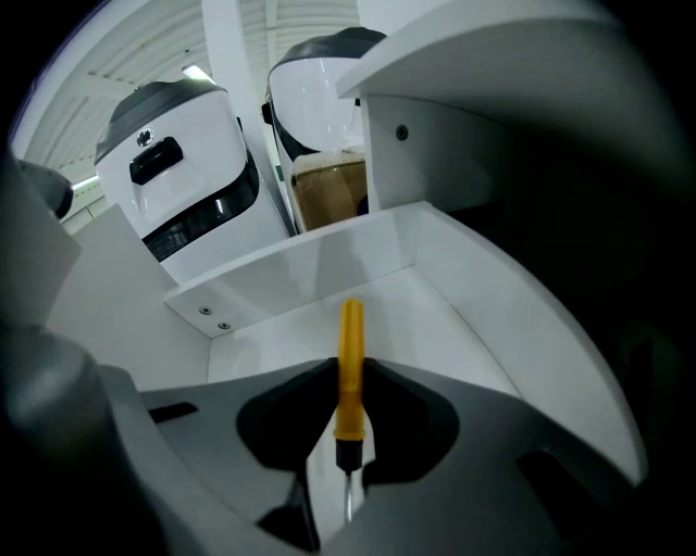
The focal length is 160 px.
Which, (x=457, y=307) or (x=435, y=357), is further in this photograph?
(x=457, y=307)

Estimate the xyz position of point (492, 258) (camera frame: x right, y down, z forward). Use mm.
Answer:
(115, -15, 109)

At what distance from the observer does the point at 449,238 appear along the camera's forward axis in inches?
5.73

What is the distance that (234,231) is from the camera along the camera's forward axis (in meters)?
0.488

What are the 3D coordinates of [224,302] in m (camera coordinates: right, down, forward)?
(-0.135, 0.027, 0.150)

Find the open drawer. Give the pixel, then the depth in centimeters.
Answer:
[315,266], 16.7 centimeters

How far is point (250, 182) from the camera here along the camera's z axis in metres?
0.481

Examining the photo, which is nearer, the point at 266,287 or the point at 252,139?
the point at 266,287

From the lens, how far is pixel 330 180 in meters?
0.242

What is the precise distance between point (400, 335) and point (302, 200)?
0.252 meters

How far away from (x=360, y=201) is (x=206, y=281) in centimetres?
25.6

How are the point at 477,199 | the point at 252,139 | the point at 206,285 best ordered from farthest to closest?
the point at 252,139 → the point at 477,199 → the point at 206,285

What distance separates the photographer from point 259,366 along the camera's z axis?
0.500ft

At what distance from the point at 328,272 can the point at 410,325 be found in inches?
4.09

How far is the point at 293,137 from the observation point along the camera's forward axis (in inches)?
17.04

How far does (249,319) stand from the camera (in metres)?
0.178

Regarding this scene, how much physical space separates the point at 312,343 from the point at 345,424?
3.50 inches

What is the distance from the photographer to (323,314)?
0.608ft

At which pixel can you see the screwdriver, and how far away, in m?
(350, 326), 0.117 m
